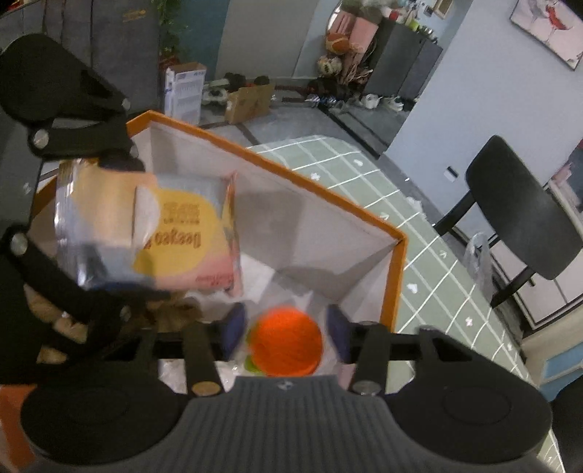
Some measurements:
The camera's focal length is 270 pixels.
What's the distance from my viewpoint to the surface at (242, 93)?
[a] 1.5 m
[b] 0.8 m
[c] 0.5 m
[a] 1.5 m
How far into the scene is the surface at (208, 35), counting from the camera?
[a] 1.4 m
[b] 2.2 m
[a] 1.4 m
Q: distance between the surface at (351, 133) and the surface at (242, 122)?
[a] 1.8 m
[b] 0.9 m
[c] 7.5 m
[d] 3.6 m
[b] 0.9 m
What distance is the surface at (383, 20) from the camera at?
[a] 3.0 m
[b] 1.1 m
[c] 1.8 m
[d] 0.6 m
[c] 1.8 m
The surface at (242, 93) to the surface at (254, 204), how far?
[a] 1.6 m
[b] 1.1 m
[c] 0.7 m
[a] 1.6 m
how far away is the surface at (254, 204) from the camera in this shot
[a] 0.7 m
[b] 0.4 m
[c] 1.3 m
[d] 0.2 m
[d] 0.2 m
